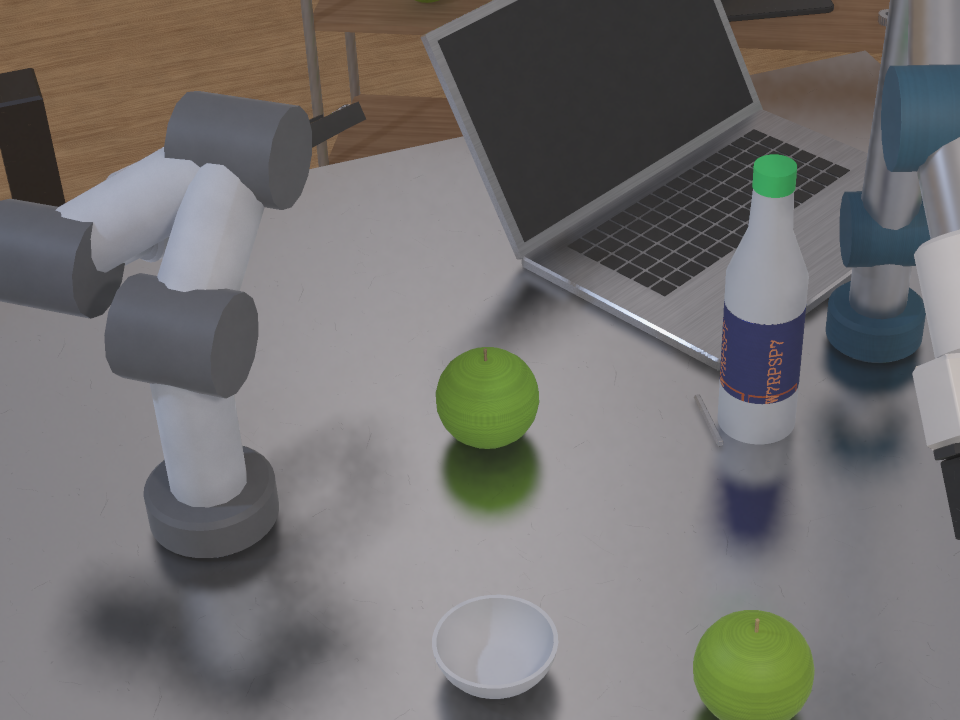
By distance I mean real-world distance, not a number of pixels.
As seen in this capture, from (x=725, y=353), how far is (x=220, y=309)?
1.275 ft

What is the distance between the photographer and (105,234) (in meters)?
1.23

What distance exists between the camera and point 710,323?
1.46 meters

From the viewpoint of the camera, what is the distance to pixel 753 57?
351.6 centimetres

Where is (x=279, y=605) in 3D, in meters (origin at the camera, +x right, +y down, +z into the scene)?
(-0.140, 0.172, 1.244)

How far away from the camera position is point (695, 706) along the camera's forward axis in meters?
1.16

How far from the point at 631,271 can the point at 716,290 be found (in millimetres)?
76

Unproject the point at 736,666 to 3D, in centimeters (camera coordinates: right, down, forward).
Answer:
(15.9, 19.0, 110.1)

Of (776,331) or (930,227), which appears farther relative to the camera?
(776,331)

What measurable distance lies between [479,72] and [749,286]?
373mm

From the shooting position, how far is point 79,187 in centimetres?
323.1

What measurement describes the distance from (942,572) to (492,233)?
0.54 meters

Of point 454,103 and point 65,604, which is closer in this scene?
point 65,604

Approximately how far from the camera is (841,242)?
1415 mm

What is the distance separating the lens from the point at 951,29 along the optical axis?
101.0 centimetres

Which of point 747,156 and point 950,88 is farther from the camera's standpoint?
point 747,156

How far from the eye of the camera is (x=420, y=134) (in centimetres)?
246.4

